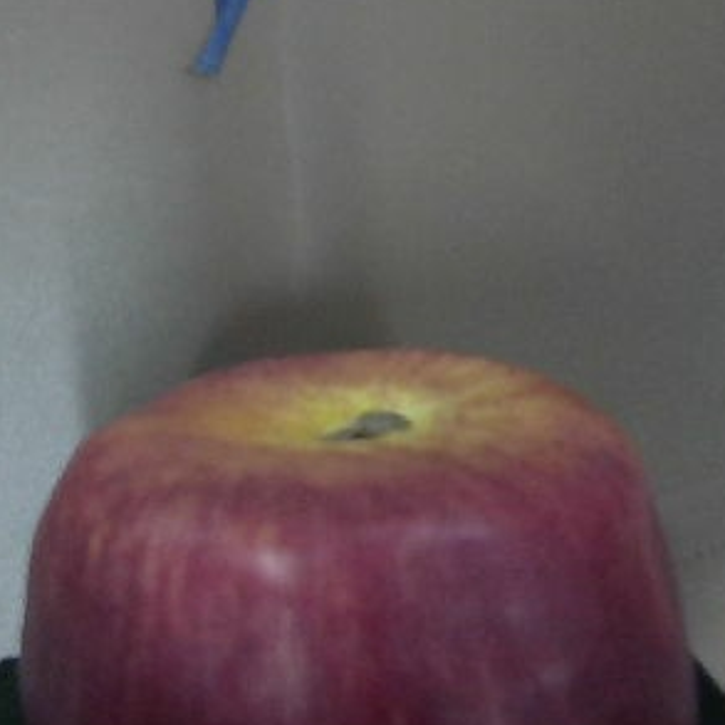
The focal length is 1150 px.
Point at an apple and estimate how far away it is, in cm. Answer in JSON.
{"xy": [355, 617], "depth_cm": 12.3}
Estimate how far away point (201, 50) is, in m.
0.161
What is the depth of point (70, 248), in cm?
16.6
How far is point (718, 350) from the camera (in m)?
0.164
